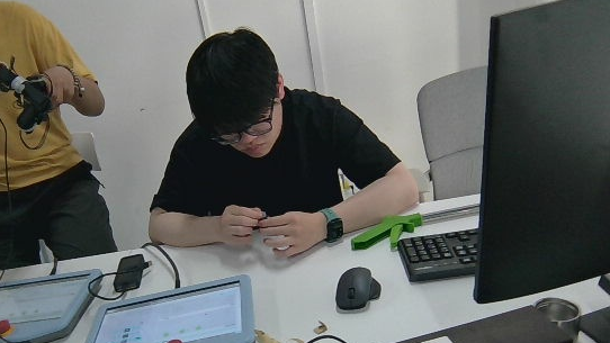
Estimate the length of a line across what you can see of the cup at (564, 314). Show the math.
Real span ~ 5.7 cm
Endpoints: (546, 298), (579, 327)
Span in the image = sqrt((579 - 546)**2 + (327 - 298)**2) = 44 px
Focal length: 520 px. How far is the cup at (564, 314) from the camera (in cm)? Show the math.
Depth = focal length * real span / span in the image = 520 * 5.7 / 44 = 67.4 cm
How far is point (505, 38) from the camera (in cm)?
45.4
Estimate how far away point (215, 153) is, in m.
1.215
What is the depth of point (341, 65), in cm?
222.5
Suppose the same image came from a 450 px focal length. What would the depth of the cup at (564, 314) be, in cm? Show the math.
Depth = focal length * real span / span in the image = 450 * 5.7 / 44 = 58.3 cm
